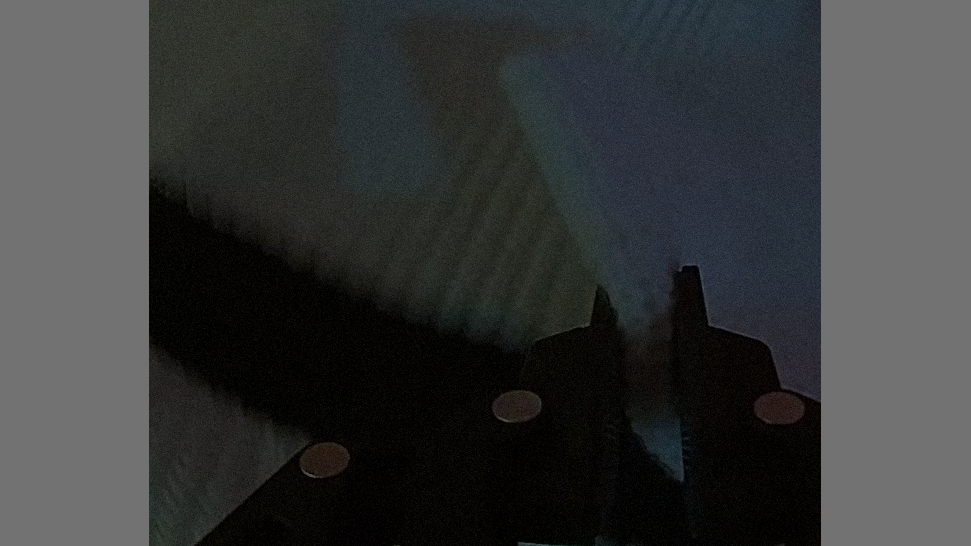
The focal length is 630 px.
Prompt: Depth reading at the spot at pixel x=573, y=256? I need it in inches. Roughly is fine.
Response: The spot at pixel x=573, y=256 lies at roughly 6 inches from the camera.

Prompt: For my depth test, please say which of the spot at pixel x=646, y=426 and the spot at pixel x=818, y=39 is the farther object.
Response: Looking at the spot at pixel x=646, y=426 and the spot at pixel x=818, y=39, the one further back is the spot at pixel x=818, y=39.

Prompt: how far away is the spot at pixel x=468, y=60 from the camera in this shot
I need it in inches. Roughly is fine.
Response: Measured from the camera, the spot at pixel x=468, y=60 is 6 inches away.

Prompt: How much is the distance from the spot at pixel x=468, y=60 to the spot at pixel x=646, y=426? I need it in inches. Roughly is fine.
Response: A straight line from the spot at pixel x=468, y=60 to the spot at pixel x=646, y=426 would be 4 inches long.

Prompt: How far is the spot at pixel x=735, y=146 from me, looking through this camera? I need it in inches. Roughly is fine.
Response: The camera is separated from the spot at pixel x=735, y=146 by 6 inches.

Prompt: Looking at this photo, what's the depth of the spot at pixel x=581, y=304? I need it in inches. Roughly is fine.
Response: The camera depth at the spot at pixel x=581, y=304 is 6 inches.

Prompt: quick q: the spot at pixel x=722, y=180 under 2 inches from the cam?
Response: No

